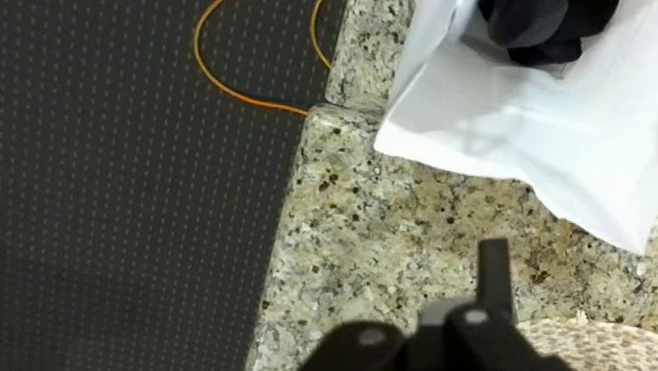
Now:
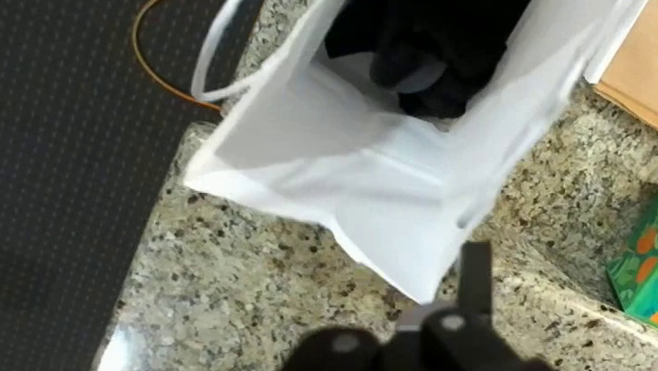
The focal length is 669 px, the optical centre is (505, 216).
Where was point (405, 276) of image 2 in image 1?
[615, 223]
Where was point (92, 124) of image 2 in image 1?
[170, 144]
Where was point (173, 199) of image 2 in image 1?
[304, 189]
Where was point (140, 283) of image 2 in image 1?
[281, 280]
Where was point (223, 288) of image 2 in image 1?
[364, 273]
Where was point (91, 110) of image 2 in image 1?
[167, 129]
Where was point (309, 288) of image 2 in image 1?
[450, 261]
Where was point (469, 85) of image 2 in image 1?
[588, 22]
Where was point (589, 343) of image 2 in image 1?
out of view
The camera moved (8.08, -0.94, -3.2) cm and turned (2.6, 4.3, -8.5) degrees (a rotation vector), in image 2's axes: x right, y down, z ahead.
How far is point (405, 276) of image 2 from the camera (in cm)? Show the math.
In image 1: (615, 223)
Lens distortion: small
Corrected for the turn = (615, 223) rotated by (-2.6, -4.3, 8.5) degrees = (560, 265)
Shift in x = 560 − 405 = 155 px
Pixels from centre = 560 − 505 = 55 px
Depth = (focal length × move right − pixels from centre × move ahead) ÷ shift = (669 × 8.08 − 55 × (-3.2)) ÷ 155 = (5405.52 − (-176)) ÷ 155 = 5581.52 ÷ 155 = 36.0 cm
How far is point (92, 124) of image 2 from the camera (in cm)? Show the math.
In image 1: (170, 144)
Lens distortion: small
Corrected for the turn = (170, 144) rotated by (-2.6, -4.3, 8.5) degrees = (120, 118)
Shift in x = 120 − 92 = 28 px
Pixels from centre = 120 − 505 = -385 px
Depth = (focal length × move right − pixels from centre × move ahead) ÷ shift = (669 × 8.08 − (-385) × (-3.2)) ÷ 28 = (5405.52 − 1232) ÷ 28 = 4173.52 ÷ 28 = 149.1 cm
